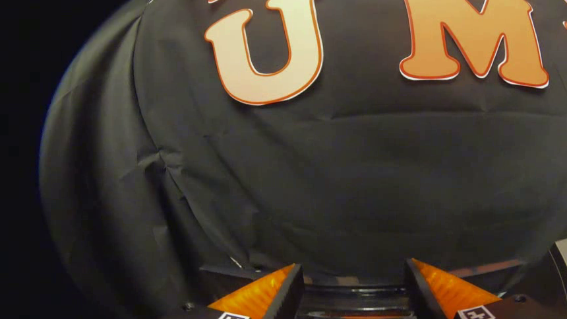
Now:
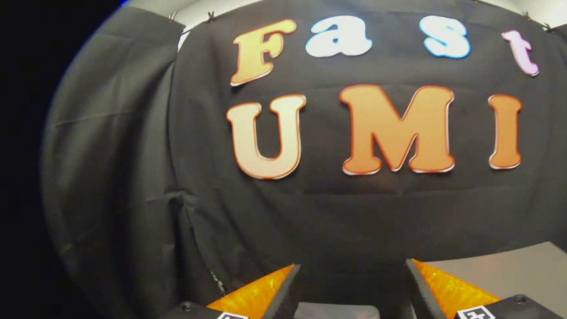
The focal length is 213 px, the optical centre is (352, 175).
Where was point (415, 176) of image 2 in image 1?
[505, 89]
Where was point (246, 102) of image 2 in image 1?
[231, 12]
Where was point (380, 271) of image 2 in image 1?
[446, 227]
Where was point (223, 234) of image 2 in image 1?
[225, 197]
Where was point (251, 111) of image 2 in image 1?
[238, 20]
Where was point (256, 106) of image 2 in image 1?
[245, 12]
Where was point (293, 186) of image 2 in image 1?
[314, 109]
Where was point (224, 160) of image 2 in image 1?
[209, 95]
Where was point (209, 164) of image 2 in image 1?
[191, 104]
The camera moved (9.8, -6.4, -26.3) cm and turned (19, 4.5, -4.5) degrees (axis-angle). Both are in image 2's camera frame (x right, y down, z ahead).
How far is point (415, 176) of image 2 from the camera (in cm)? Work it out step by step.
Match in image 1: (505, 89)
Lens distortion: too large to triangulate
Depth ≈ 65.3 cm
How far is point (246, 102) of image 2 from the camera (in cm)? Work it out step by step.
Match in image 1: (231, 12)
Lens distortion: too large to triangulate
Depth ≈ 66.7 cm
